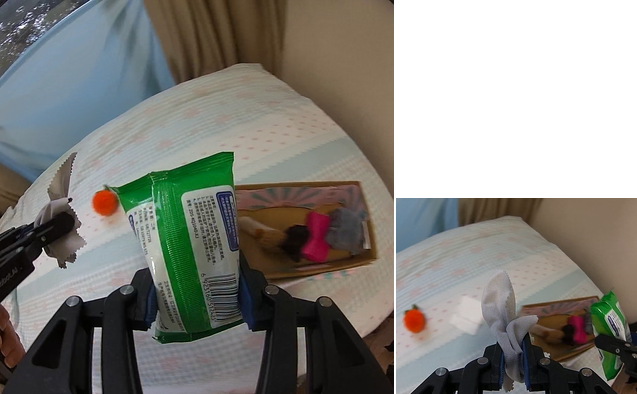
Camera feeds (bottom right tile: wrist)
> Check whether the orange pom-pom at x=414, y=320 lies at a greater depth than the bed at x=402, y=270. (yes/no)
No
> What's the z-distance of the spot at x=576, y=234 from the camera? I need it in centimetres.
~68.3 centimetres
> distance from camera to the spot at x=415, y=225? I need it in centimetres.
~54.6 centimetres
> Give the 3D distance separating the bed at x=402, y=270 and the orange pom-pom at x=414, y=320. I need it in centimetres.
~29.0 centimetres
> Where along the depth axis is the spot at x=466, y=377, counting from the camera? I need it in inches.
~2.3 inches
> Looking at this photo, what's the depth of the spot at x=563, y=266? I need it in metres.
~0.704 metres
